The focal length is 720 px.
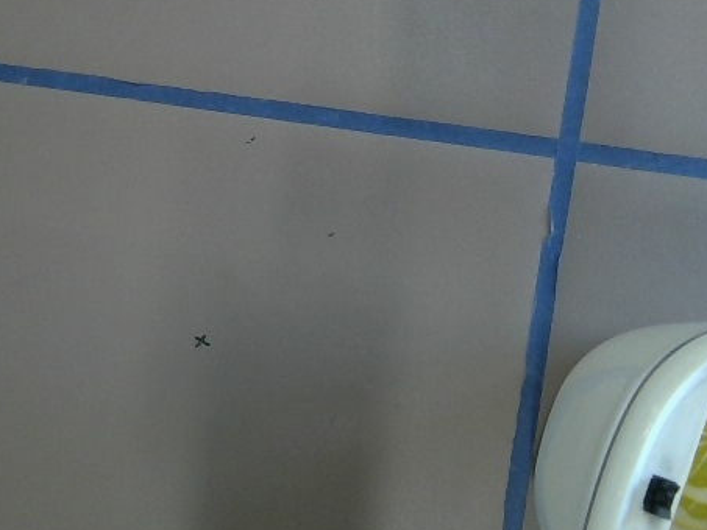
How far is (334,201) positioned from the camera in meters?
0.37

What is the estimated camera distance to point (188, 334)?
372mm

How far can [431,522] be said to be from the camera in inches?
14.14

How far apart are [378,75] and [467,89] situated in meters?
0.05

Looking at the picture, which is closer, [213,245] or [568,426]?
[568,426]

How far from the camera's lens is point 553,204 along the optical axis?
362mm

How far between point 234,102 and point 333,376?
0.498 ft

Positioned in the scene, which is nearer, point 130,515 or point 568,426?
point 568,426

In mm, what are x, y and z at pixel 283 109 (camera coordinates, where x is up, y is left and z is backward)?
(81, 37, -374)

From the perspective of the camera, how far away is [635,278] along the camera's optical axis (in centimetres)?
35.7

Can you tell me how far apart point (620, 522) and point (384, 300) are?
0.557 ft

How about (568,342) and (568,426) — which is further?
(568,342)

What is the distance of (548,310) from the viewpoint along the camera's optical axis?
360 millimetres

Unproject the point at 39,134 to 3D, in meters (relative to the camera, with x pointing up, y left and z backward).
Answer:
(0.070, 0.168, -0.383)

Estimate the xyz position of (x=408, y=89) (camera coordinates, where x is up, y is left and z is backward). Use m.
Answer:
(0.090, -0.028, -0.370)

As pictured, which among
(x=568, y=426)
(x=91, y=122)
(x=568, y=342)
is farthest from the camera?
(x=91, y=122)

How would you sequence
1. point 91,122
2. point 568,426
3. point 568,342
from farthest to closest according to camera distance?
point 91,122 > point 568,342 > point 568,426

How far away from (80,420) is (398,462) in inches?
6.52

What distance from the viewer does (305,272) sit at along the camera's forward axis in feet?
1.21

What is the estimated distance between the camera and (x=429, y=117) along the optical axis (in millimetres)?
368

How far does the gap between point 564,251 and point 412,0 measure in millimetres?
151

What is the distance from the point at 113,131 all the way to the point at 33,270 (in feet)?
0.28

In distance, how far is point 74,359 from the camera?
376 mm
